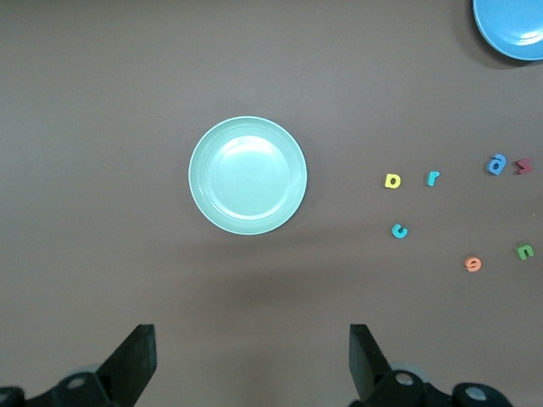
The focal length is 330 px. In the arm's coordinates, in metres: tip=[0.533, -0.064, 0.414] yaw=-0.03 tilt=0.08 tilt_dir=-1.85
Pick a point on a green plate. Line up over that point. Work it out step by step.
Green plate: at (248, 171)
Spot straight below the gripper: (273, 202)
Offset right in the picture ≈ -0.043 m
Offset up in the picture ≈ 0.055 m
Picture right, in the arm's axes = (cos(yaw), sin(yaw)) = (cos(-0.03), sin(-0.03)) = (1.000, -0.030)
Picture up, in the arm's axes = (-sin(yaw), cos(yaw)) = (0.030, 1.000)
Move = offset right · picture right + offset up · picture up = -0.043 · (1.000, -0.030) + 0.055 · (0.030, 1.000) = (-0.041, 0.056) m
Target = tip + move = (0.533, -0.064) + (-0.041, 0.056) = (0.492, -0.008) m
Distance to move = √((-0.041)² + 0.056²) = 0.069 m
Lined up before the move (within 0.02 m)? 0.069 ≥ 0.02, so no
